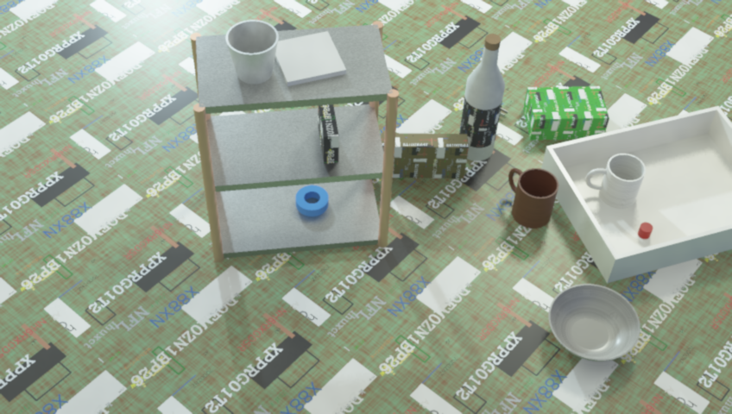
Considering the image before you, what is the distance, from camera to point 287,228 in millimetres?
2007

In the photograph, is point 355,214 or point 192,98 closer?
point 355,214

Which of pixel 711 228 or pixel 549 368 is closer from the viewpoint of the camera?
pixel 549 368

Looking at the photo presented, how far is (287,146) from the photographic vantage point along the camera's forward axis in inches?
74.09

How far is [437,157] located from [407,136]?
72mm

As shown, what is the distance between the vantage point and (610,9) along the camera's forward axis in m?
2.493

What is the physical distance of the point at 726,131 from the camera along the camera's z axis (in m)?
2.158

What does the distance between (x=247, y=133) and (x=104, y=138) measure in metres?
0.426

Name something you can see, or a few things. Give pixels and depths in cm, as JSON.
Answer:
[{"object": "cup", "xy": [253, 42], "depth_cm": 171.5}, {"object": "mug", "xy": [619, 180], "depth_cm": 202.5}]

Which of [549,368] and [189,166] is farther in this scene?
[189,166]

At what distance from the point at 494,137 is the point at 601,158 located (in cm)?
23.7

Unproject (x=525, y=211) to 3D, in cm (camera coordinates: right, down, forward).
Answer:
(31.1, 0.9, 201.6)

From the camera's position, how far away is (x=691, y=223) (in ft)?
6.767

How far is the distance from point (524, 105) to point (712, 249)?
511mm

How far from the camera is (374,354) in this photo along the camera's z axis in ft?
6.065

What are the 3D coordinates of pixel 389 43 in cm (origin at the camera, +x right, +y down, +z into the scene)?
(5.5, -37.9, 238.8)

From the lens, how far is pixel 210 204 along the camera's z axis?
6.028ft

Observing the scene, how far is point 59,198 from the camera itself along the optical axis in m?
2.059
